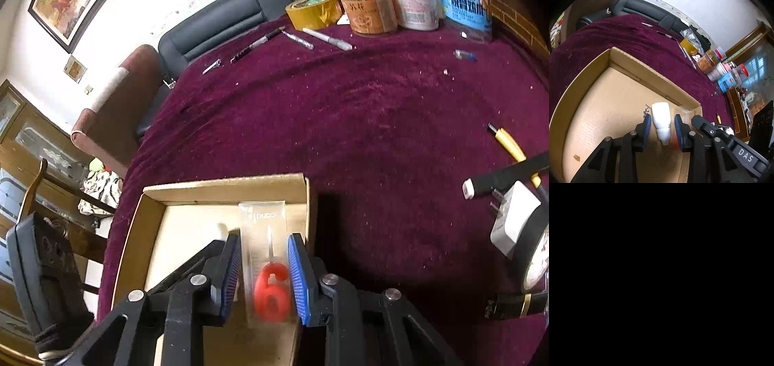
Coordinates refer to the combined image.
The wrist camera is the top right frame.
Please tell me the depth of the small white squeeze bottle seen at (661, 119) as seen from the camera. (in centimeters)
The depth of the small white squeeze bottle seen at (661, 119) is 11.3 cm.
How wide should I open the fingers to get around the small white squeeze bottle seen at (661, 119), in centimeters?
Width-wise, the small white squeeze bottle seen at (661, 119) comes in at 2.3 cm.
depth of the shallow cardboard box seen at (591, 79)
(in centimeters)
Along the camera's viewing axis, the shallow cardboard box seen at (591, 79) is 8.5 cm out.
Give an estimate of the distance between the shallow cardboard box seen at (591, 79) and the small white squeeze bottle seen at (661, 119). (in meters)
Measured point to point, the shallow cardboard box seen at (591, 79) and the small white squeeze bottle seen at (661, 119) are 0.112 m apart.
